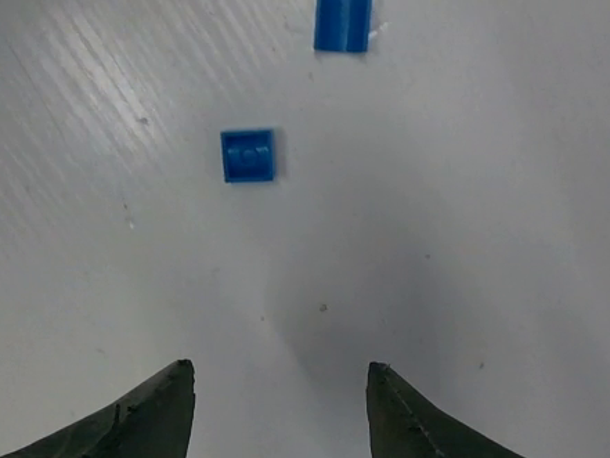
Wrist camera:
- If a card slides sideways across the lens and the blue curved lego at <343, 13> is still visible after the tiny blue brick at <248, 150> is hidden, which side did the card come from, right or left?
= left
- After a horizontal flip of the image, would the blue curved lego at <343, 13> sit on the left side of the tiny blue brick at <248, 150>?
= yes
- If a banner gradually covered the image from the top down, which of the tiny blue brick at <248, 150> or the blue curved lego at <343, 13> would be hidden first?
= the blue curved lego
